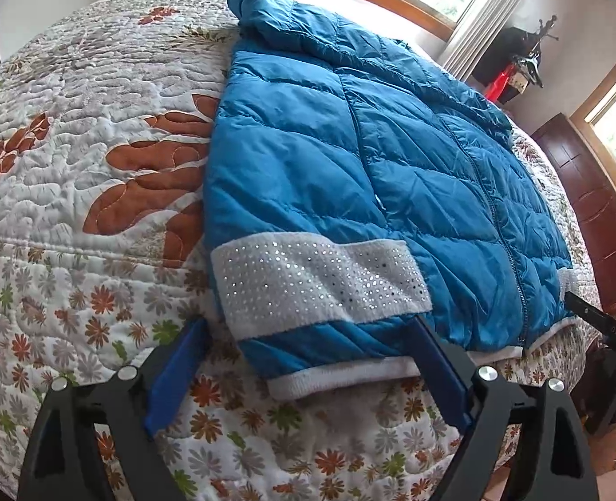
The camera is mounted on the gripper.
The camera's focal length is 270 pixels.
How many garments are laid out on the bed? One
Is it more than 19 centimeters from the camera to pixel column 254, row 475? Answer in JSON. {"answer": false}
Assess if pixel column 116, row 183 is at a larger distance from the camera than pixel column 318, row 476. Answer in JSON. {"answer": true}
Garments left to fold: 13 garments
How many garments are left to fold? There are 13 garments left to fold.
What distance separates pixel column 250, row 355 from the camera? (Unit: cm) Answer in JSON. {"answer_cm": 9.3}
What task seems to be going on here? Folding or arranging clothing
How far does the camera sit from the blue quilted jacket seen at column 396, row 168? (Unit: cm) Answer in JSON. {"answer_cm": 17.3}
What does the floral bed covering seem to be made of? Quilted fabric
